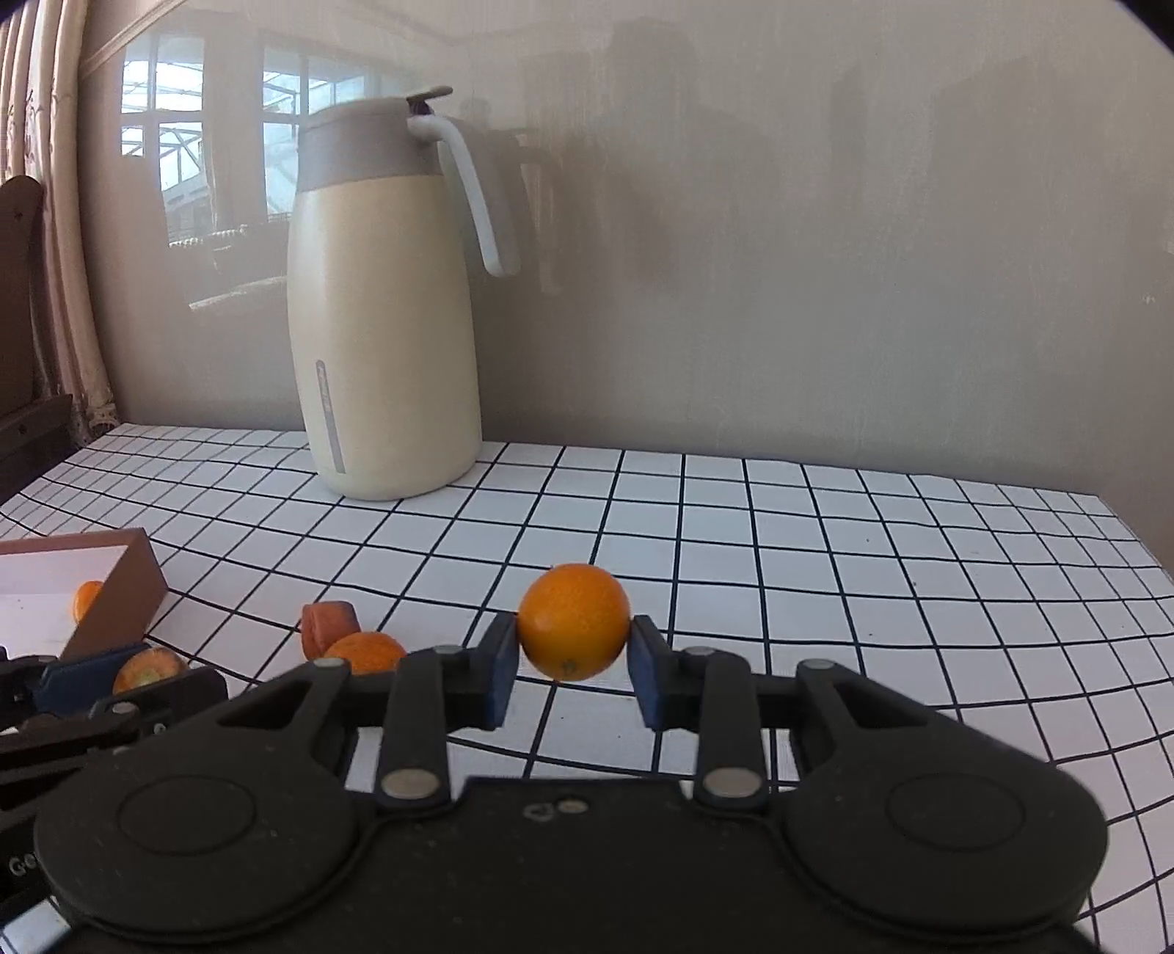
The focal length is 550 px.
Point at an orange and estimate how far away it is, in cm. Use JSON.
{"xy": [572, 614], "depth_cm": 13.5}
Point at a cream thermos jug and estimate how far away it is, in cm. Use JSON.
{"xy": [381, 319], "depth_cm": 30.8}
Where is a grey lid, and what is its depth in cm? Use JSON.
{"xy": [360, 140], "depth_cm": 26.0}
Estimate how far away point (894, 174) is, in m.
0.304
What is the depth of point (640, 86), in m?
0.318
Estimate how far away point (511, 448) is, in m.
0.438
